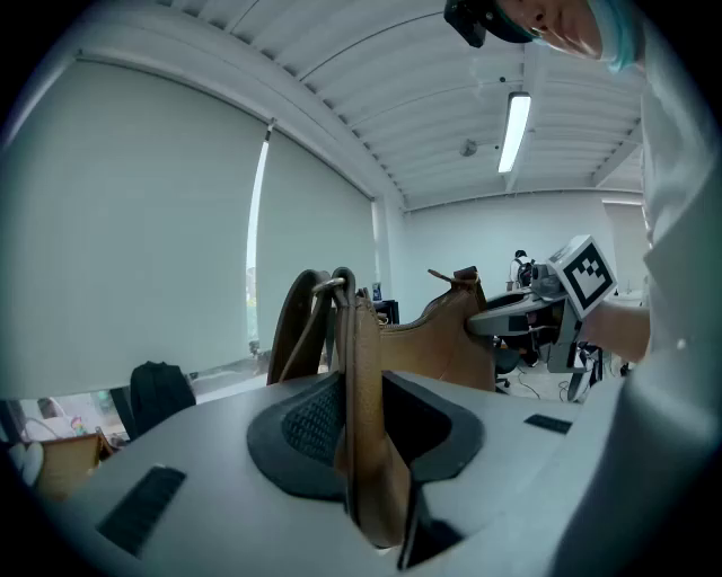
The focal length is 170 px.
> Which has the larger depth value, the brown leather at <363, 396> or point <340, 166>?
Point <340, 166>.
